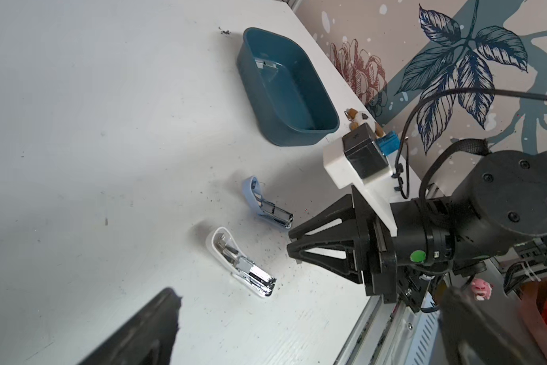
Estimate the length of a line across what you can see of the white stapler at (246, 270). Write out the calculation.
Physical size ~ 10.8 cm
Opposite edges: (210, 232), (270, 295)
Size in pixels = sqrt((270 - 210)**2 + (295 - 232)**2) = 87 px
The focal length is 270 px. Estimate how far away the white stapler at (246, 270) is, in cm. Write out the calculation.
Depth = focal length * physical size / size in pixels = 270 * 10.8 / 87 = 33.5 cm
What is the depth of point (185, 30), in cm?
51.5
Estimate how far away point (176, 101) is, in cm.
41.7
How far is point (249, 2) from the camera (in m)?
0.722
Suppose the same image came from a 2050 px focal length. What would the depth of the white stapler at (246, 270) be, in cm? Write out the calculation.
Depth = focal length * physical size / size in pixels = 2050 * 10.8 / 87 = 254.5 cm
